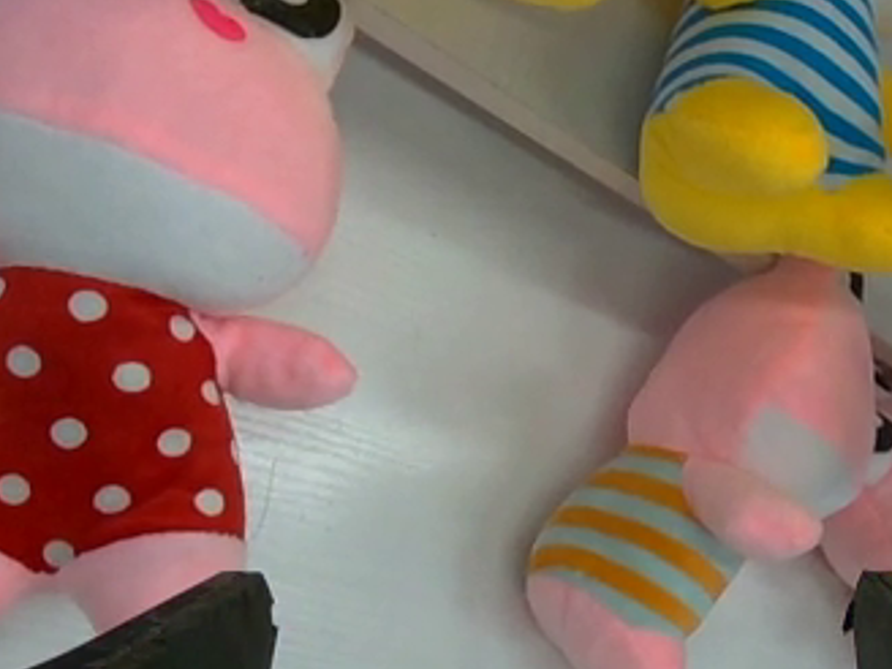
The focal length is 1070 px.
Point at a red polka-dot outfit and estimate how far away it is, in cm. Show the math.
Position in the image: (72, 433)
Opposite edges: (42, 570), (149, 293)
Size in pixels = sqrt((149 - 42)**2 + (570 - 293)**2) = 297 px
Physical size ~ 7.6 cm
Distance = focal length * physical size / size in pixels = 1070 * 7.6 / 297 = 27.4 cm
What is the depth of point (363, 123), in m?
0.374
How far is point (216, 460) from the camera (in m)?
0.280
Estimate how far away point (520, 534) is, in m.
0.425
